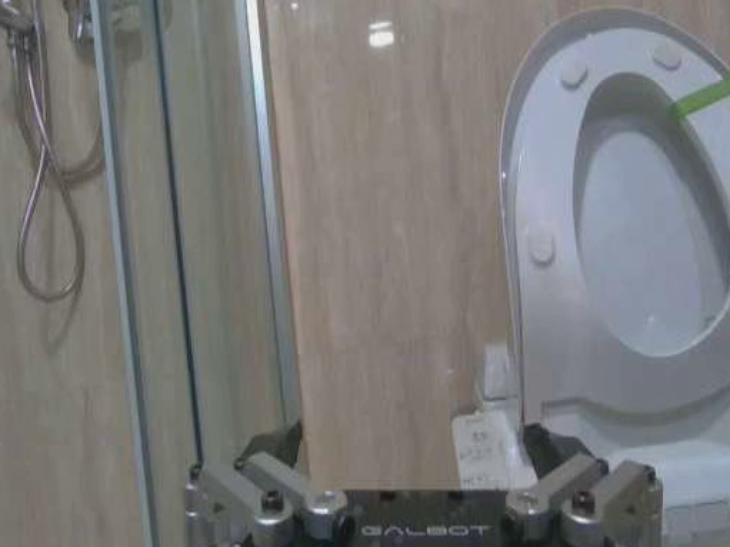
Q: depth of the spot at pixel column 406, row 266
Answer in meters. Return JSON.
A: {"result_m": 0.974}
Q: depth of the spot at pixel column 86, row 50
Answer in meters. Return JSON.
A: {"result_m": 1.025}
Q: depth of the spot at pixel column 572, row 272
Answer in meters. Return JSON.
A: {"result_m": 0.578}
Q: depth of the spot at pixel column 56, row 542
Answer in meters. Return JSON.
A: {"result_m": 1.017}
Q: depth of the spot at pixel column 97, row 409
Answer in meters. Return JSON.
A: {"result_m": 1.025}
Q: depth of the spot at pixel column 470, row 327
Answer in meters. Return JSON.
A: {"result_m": 0.956}
